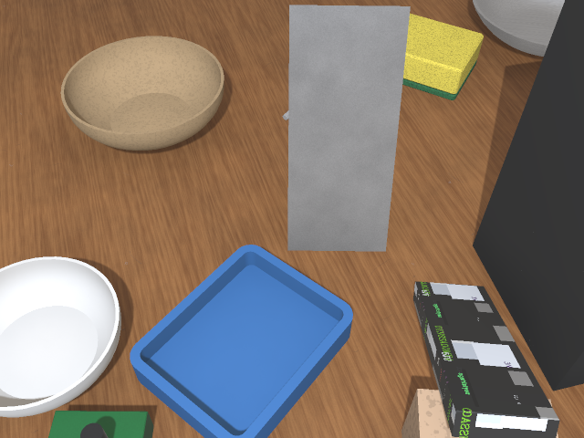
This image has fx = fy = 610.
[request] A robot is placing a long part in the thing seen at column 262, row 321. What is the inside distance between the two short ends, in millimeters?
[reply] 101
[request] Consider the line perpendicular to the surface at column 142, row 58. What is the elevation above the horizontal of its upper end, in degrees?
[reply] 30
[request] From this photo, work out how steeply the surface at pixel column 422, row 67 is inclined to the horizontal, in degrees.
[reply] 90
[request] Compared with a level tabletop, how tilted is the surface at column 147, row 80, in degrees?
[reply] 35
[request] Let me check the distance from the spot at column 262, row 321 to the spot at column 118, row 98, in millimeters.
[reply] 265
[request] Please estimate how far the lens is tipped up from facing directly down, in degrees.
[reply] 41
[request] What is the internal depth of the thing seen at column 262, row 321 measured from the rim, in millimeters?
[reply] 15
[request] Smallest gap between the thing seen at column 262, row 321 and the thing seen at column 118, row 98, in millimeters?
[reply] 114
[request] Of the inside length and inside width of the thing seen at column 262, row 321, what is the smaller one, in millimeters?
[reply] 80
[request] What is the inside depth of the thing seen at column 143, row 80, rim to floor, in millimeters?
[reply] 39
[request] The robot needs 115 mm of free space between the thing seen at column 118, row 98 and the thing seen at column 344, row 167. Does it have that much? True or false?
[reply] false
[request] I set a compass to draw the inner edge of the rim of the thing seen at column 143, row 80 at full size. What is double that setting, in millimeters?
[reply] 126
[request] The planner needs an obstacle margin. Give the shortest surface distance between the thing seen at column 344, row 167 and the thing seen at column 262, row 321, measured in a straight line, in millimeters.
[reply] 22
